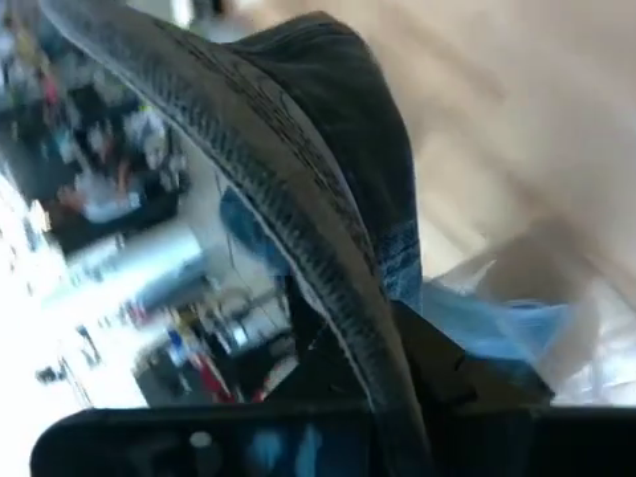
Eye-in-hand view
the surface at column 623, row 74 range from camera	241 millimetres
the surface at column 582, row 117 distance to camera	273 millimetres
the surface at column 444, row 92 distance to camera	362 millimetres
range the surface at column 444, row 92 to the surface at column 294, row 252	341 millimetres
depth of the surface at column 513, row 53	293 millimetres
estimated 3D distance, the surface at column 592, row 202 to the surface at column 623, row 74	88 millimetres
